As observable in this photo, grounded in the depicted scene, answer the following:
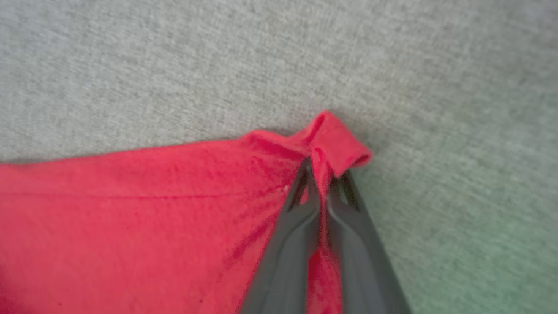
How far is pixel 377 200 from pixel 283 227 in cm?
2.9

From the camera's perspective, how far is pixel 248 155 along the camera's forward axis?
95 mm

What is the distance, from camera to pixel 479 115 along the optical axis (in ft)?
0.231

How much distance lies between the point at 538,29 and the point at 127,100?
120mm

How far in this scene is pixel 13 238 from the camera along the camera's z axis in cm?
13.3

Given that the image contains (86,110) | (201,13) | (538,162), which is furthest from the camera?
(86,110)

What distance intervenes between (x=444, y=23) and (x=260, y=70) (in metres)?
0.051

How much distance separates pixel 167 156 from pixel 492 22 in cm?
10.1

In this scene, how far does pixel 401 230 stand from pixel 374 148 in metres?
0.025

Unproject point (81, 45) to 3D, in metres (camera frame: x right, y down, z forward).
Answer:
(-0.066, -0.037, 0.105)

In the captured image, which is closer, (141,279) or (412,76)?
(412,76)

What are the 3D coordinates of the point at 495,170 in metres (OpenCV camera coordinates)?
(0.056, 0.004, 0.072)

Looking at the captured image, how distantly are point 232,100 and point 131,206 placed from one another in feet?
0.181

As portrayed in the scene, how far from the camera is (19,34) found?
0.373 ft

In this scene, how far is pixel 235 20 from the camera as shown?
8.7cm

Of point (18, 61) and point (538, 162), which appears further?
point (18, 61)

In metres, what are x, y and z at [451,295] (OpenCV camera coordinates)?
(0.050, 0.040, 0.082)

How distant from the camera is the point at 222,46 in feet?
0.293

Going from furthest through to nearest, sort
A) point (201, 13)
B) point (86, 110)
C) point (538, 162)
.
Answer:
point (86, 110) > point (201, 13) > point (538, 162)

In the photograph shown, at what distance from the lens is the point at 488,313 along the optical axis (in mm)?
79

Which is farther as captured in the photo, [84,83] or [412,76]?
[84,83]

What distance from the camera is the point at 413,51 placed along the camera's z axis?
0.239ft

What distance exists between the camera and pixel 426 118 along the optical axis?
2.94 inches
